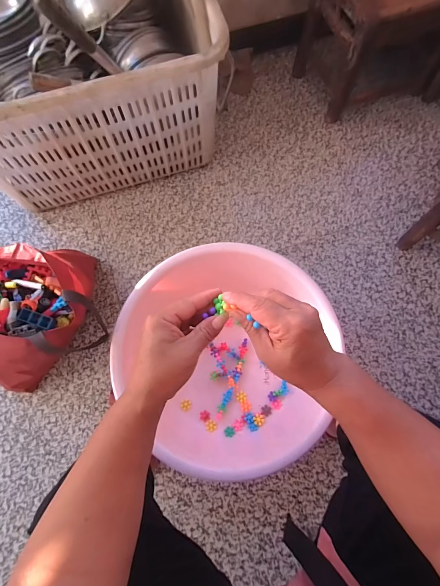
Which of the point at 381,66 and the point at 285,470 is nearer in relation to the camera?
the point at 285,470

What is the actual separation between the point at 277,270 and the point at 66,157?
0.59m

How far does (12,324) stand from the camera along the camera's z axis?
60.1 cm

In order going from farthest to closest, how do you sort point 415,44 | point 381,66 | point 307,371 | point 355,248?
point 381,66 > point 415,44 > point 355,248 > point 307,371

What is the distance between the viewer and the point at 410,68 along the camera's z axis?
108.2 centimetres

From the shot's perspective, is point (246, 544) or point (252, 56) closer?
point (246, 544)

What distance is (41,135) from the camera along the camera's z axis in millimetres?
686

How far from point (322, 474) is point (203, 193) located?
84.0 cm

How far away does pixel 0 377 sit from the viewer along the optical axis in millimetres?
677

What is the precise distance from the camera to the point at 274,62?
1135 millimetres

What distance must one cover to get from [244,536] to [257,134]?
1.15m

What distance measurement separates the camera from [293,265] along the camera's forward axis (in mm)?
688

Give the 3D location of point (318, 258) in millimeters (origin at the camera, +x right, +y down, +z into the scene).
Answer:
(286, -101, 882)

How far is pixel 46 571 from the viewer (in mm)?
244

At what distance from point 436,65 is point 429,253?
2.167ft

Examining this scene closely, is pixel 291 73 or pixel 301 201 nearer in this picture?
pixel 301 201

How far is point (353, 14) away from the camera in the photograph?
31.08 inches

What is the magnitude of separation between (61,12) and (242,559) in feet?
3.64

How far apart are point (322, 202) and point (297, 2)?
2.374 feet

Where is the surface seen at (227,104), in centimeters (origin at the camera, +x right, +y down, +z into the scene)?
(2.7, -66.6, 106.7)

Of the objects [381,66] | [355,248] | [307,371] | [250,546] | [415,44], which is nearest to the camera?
[307,371]

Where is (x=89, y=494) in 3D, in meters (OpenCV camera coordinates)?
(-0.114, 0.177, 0.265)

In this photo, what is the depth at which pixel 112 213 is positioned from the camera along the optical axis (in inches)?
37.05
